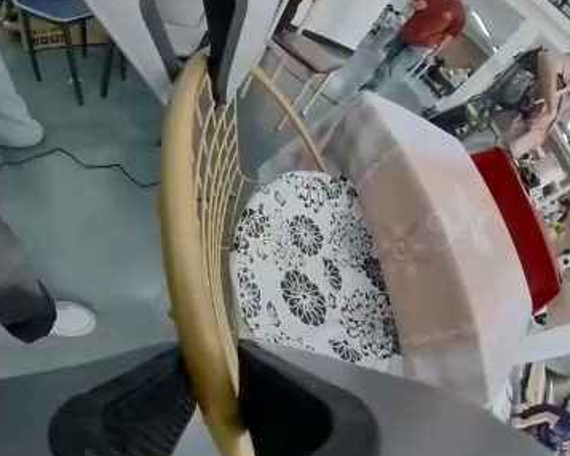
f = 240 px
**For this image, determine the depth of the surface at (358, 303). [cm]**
The surface at (358, 303) sits about 47.0 centimeters away.

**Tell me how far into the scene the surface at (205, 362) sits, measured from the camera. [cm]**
Roughly 8.7 centimeters from the viewpoint.

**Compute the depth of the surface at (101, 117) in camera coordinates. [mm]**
The camera is 813 millimeters from the surface at (101, 117).

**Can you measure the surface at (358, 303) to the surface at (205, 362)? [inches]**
About 17.0 inches apart.

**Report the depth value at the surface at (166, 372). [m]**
Around 0.071 meters.

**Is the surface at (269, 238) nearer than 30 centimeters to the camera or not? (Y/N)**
N

